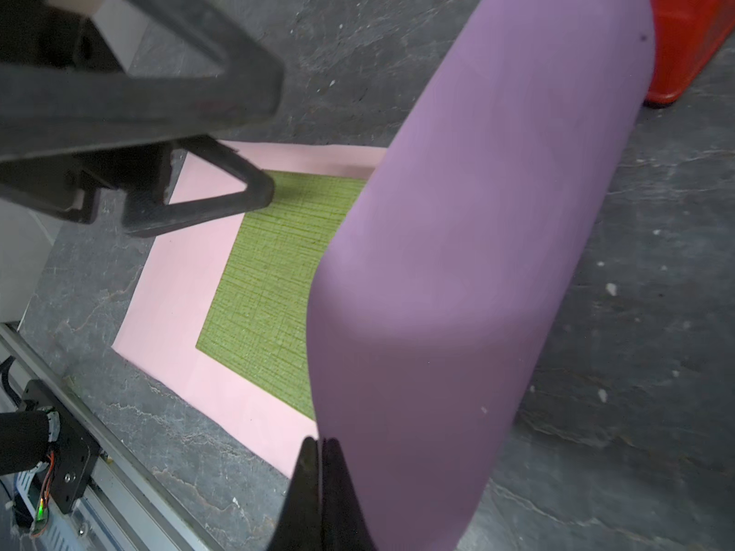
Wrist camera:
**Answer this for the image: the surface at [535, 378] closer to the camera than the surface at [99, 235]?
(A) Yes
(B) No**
A

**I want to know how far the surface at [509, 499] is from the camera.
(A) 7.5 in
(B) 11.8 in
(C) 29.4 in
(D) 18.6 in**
A

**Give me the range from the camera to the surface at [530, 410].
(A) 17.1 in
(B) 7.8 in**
B

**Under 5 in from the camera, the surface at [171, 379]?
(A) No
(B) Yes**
A

